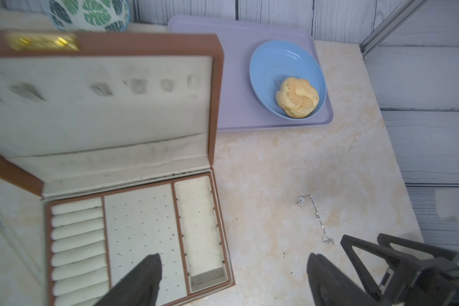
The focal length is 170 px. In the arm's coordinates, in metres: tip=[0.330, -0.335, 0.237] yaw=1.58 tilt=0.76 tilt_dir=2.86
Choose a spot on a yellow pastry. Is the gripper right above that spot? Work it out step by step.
Yellow pastry: pixel (297, 97)
Spot straight below the gripper: (199, 227)
Gap right in the image ≈ 0.203 m
Gap up in the image ≈ 0.246 m
Image right, in the arm's axes = (cos(yaw), sin(yaw)) = (cos(1.58), sin(1.58)) = (-0.009, 1.000)
Image up, in the arm's axes = (-sin(yaw), cos(yaw)) = (-1.000, -0.009)
Move = gap right × image right + gap up × image up = 0.203 × (-0.009, 1.000) + 0.246 × (-1.000, -0.009) = (-0.248, 0.201) m
Goal = tip + move = (0.330, -0.335) + (-0.248, 0.201) = (0.082, -0.134) m
Length of the move = √((-0.248)² + 0.201²) = 0.319 m
Lined up (within 0.02 m)? 0.319 ≥ 0.02, so no
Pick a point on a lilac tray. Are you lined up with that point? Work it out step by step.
Lilac tray: pixel (243, 114)
Spot straight below the gripper: (199, 227)
Gap right in the image ≈ 0.091 m
Gap up in the image ≈ 0.214 m
Image right, in the arm's axes = (cos(yaw), sin(yaw)) = (cos(1.58), sin(1.58)) = (-0.009, 1.000)
Image up, in the arm's axes = (-sin(yaw), cos(yaw)) = (-1.000, -0.009)
Move = gap right × image right + gap up × image up = 0.091 × (-0.009, 1.000) + 0.214 × (-1.000, -0.009) = (-0.215, 0.089) m
Goal = tip + move = (0.330, -0.335) + (-0.215, 0.089) = (0.115, -0.246) m
Length of the move = √((-0.215)² + 0.089²) = 0.233 m
Lined up (within 0.02 m)? 0.233 ≥ 0.02, so no
